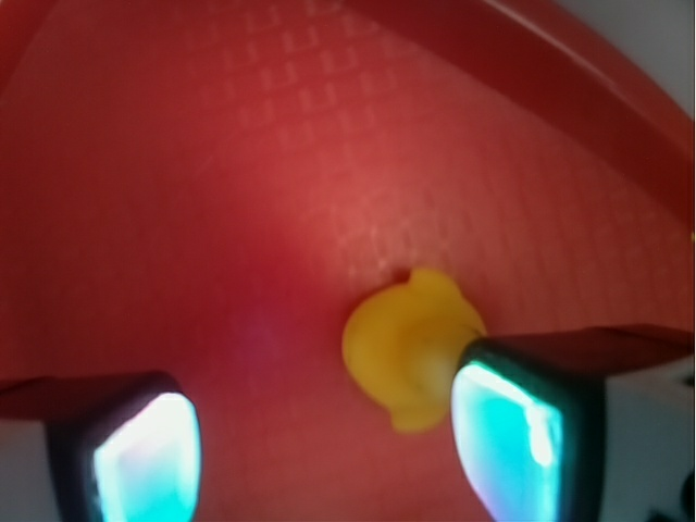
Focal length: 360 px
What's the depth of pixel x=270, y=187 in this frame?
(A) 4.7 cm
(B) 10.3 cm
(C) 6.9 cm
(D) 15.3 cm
(B)
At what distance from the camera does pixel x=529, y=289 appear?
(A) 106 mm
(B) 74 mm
(A)
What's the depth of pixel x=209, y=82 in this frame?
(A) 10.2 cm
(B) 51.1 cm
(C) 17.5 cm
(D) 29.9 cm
(A)
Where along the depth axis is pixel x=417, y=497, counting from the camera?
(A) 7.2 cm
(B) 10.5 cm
(B)
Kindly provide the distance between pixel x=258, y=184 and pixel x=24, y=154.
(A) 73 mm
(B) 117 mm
(A)
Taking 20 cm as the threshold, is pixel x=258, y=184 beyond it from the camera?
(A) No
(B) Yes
(A)
